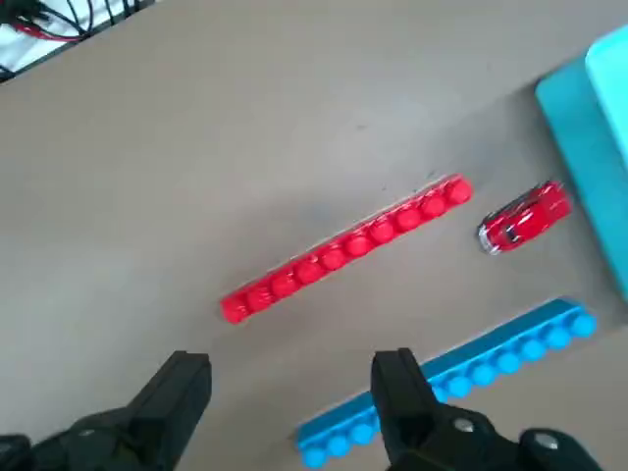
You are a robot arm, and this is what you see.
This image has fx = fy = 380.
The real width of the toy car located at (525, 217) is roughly 5 cm.
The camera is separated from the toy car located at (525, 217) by 43 cm.
